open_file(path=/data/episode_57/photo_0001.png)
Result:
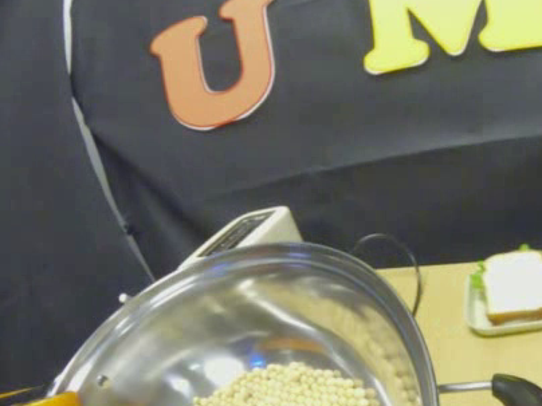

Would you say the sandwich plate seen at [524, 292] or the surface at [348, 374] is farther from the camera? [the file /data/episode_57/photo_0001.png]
the sandwich plate seen at [524, 292]
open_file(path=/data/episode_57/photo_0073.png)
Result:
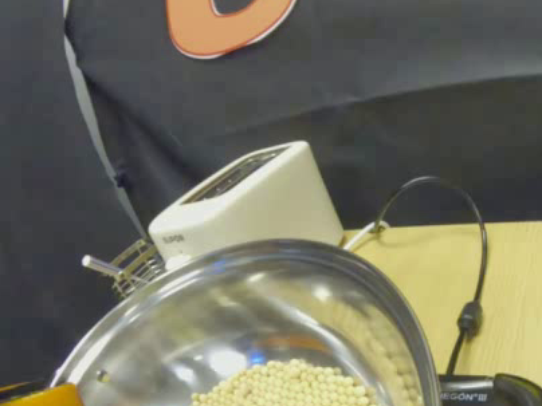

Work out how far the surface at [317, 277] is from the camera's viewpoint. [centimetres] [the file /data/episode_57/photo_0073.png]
about 23.8 centimetres
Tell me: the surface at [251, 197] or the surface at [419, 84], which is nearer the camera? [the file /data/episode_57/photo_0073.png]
the surface at [251, 197]
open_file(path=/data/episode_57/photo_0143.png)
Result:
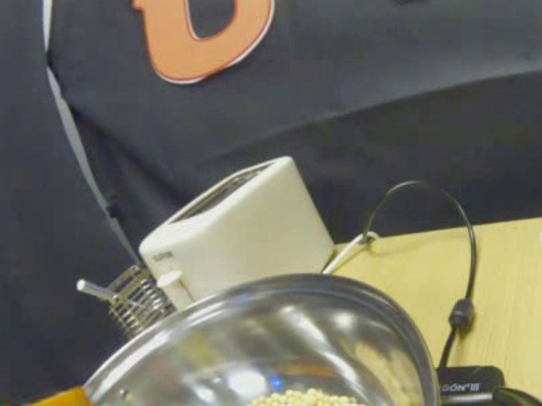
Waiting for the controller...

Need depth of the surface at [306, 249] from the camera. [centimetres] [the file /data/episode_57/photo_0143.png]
about 52.9 centimetres
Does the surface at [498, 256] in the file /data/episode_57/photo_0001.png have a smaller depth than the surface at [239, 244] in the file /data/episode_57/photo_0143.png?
nope
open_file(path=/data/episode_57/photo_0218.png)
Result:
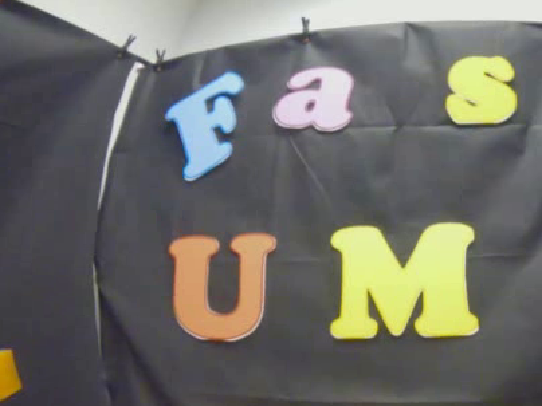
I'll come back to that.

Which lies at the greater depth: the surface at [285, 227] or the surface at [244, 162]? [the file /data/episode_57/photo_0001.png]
the surface at [244, 162]
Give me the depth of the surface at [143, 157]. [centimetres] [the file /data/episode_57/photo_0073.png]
about 81.5 centimetres
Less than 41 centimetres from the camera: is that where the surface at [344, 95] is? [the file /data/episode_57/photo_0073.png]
nope
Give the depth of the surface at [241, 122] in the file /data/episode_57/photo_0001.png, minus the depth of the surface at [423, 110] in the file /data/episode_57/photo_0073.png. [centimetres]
29.5 centimetres
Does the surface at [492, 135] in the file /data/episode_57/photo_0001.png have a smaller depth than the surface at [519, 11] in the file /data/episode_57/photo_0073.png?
nope
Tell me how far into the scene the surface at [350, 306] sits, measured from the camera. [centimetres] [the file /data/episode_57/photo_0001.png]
about 20.7 centimetres
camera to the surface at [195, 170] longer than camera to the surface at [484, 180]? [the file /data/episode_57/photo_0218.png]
yep
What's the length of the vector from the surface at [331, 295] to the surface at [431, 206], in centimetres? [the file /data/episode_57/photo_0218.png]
about 35.3 centimetres
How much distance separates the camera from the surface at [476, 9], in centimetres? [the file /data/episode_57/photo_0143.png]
about 50.0 centimetres
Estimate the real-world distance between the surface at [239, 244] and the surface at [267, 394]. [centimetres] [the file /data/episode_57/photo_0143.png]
about 18.4 centimetres
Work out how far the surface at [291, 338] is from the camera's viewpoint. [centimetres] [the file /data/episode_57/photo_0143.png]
about 27.8 centimetres
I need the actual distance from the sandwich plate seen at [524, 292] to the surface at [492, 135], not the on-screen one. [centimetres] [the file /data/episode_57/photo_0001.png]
about 34.2 centimetres
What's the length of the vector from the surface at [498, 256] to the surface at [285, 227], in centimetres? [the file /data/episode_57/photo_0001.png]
about 34.3 centimetres
